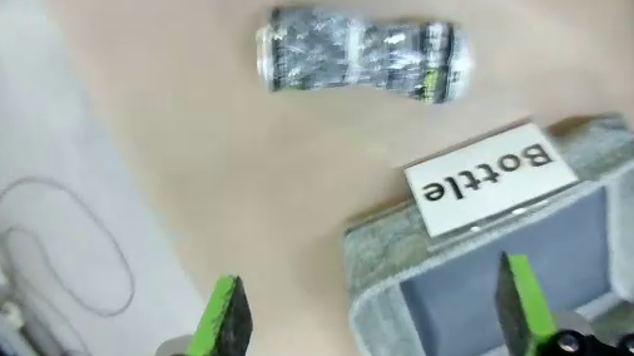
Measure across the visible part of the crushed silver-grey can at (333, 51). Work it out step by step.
Actual span ≈ 13.3 cm
Endpoints: (258, 46), (471, 62)
Span in the image = √((471 - 258)² + (62 - 46)²) = 214 px
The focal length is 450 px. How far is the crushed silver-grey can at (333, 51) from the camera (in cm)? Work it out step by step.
Depth = focal length · actual span / span in the image = 450 · 13.3 / 214 = 28.0 cm
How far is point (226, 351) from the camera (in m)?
0.11
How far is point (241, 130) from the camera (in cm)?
34.2
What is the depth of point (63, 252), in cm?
125.6
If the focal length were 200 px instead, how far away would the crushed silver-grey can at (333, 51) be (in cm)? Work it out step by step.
Depth = focal length · actual span / span in the image = 200 · 13.3 / 214 = 12.4 cm
